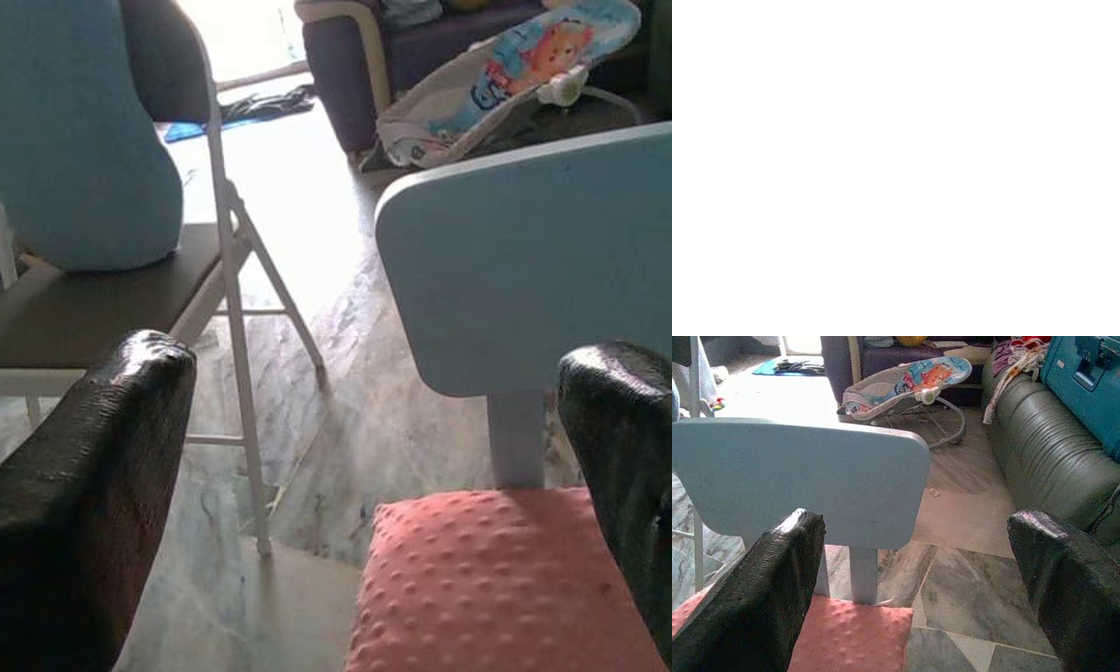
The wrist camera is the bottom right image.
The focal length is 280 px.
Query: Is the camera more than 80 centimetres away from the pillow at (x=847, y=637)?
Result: No
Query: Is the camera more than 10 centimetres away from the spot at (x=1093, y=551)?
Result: No
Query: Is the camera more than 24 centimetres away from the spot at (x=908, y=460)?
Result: Yes
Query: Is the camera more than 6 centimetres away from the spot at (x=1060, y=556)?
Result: Yes
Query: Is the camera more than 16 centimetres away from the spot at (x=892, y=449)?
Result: Yes
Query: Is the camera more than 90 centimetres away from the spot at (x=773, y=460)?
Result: No
